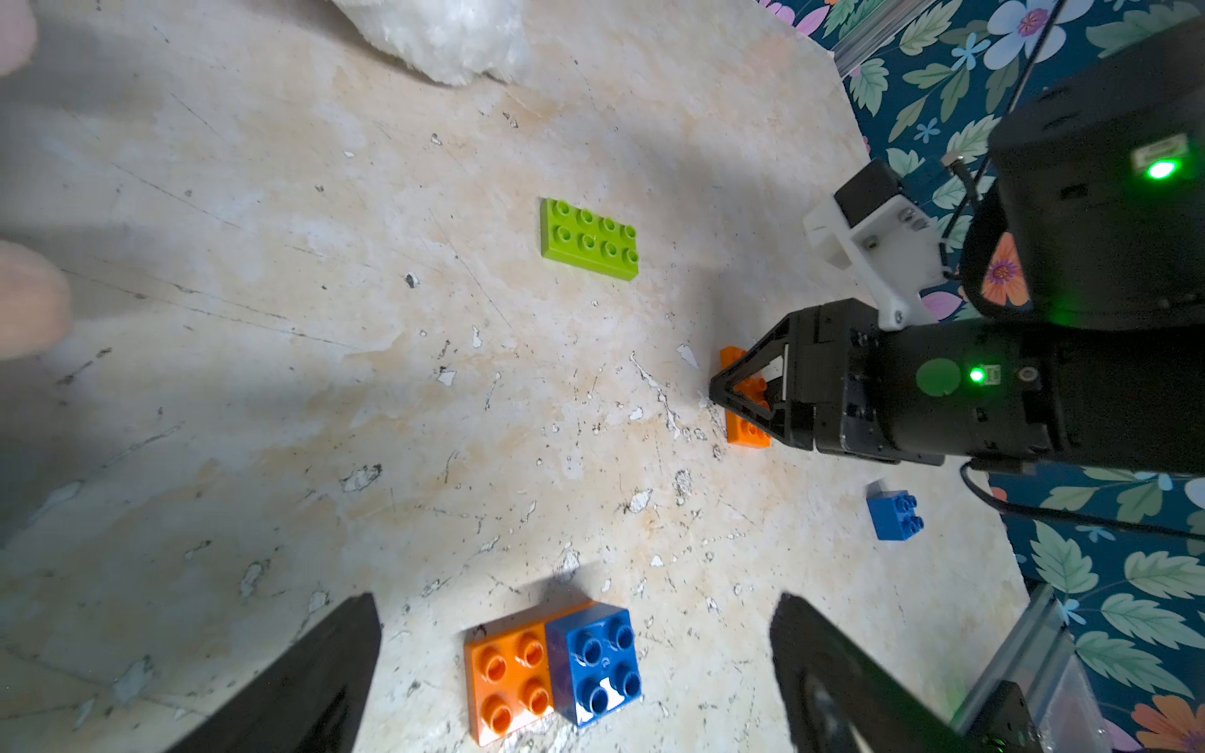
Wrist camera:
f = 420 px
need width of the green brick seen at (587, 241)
0.033 metres
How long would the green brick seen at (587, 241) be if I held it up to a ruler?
0.062 metres
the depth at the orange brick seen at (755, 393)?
0.260 metres
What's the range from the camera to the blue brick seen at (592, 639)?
0.166 metres
